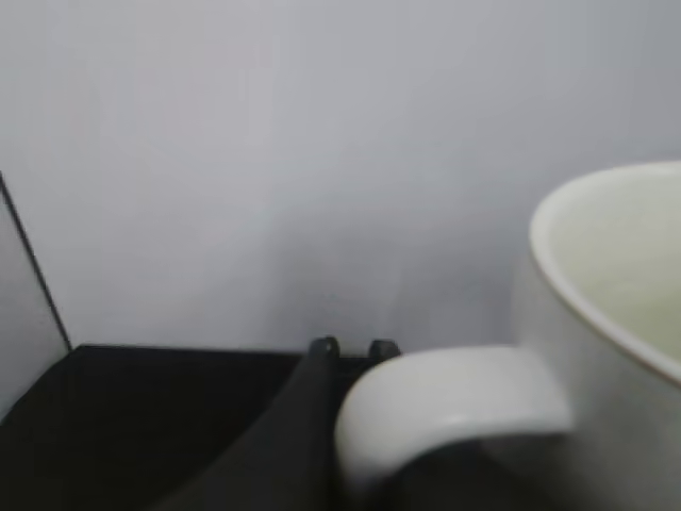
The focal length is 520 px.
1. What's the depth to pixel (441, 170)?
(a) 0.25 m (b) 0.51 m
a
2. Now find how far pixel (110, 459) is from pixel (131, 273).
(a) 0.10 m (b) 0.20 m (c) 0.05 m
a
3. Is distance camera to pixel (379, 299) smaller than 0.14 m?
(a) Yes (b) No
b
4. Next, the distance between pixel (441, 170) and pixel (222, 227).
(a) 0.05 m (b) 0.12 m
b
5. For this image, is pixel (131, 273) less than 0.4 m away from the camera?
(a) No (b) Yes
b
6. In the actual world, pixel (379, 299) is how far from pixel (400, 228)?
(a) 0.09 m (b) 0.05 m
b
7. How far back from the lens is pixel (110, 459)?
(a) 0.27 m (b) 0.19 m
a
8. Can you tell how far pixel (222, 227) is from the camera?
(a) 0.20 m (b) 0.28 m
b
